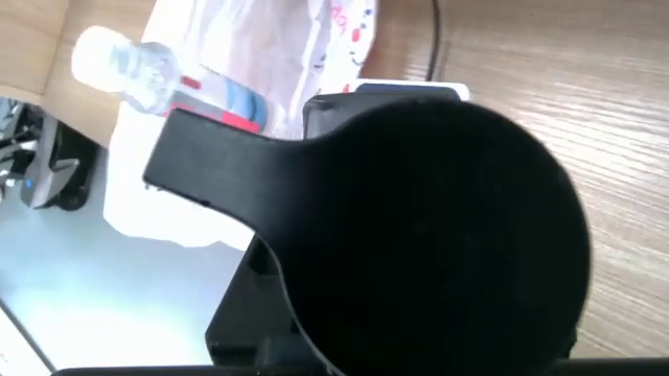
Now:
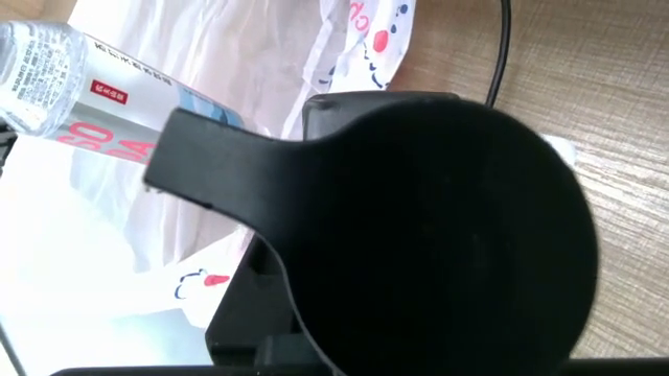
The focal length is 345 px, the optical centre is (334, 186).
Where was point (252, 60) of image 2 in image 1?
[262, 55]
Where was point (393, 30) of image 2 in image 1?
[363, 27]
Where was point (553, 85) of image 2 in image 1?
[471, 53]
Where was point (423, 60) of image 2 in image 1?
[387, 44]
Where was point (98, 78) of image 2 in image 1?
[185, 74]
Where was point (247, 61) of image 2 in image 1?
[258, 56]
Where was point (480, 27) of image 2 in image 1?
[424, 18]
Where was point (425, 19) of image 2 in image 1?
[388, 15]
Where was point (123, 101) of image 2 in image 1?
[198, 87]
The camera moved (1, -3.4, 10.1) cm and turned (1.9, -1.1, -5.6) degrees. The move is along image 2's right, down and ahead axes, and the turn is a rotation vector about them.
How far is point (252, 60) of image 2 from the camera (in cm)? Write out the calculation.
Same point in image 1: (262, 55)
Lens distortion: small
Without the rotation = (262, 55) rotated by (-1.9, 1.1, 5.6) degrees = (282, 62)
Disparity in x = 282 - 252 = 30 px
Pixels from centre = 282 - 334 = -52 px
Depth = (focal length × move right - pixels from centre × move ahead) / disparity = (345 × 1 - (-52) × 10.1) / 30 = (345 - (-525.2)) / 30 = 870.2 / 30 = 29.0 cm
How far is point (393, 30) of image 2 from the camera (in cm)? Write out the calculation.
Same point in image 1: (363, 27)
Lens distortion: small
Without the rotation = (363, 27) rotated by (-1.9, 1.1, 5.6) degrees = (384, 44)
Disparity in y = 44 - 30 = 14 px
Pixels from centre = 44 - 186 = -142 px
Depth = (focal length × move down - pixels from centre × move ahead) / disparity = (345 × (-3.4) - (-142) × 10.1) / 14 = (-1173 - (-1434.2)) / 14 = 261.2 / 14 = 18.7 cm
